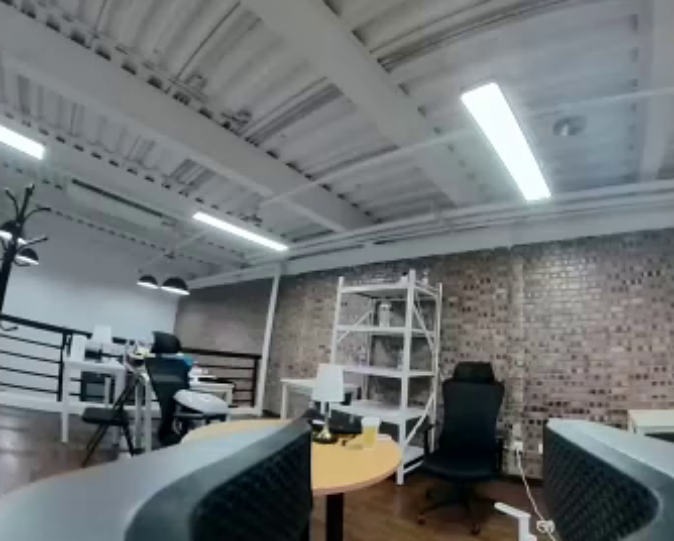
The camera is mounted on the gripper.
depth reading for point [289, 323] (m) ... 5.0
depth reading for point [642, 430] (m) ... 1.1
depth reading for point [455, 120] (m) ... 2.1
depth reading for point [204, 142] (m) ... 2.6
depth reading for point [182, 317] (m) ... 6.2
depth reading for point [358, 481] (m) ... 0.9
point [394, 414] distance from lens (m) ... 2.7
